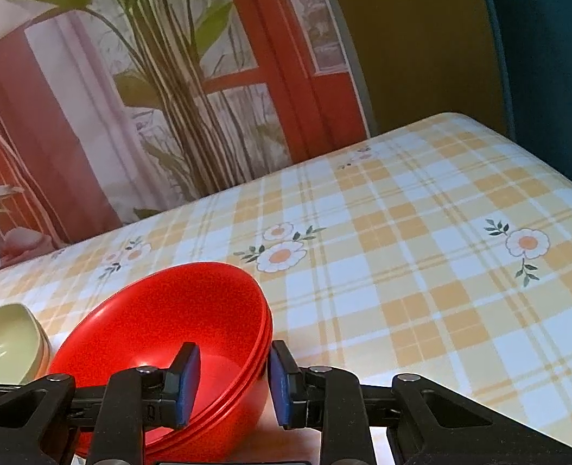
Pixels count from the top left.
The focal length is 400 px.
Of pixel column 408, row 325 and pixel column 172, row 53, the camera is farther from pixel column 172, row 53.
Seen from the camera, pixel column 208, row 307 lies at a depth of 19.0 centimeters.
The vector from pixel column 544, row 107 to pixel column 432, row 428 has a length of 49.7 centimeters.
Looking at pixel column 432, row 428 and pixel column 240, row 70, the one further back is pixel column 240, row 70.
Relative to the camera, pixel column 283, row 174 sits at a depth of 47.6 centimeters.
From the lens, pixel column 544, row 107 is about 41.4 centimeters away.
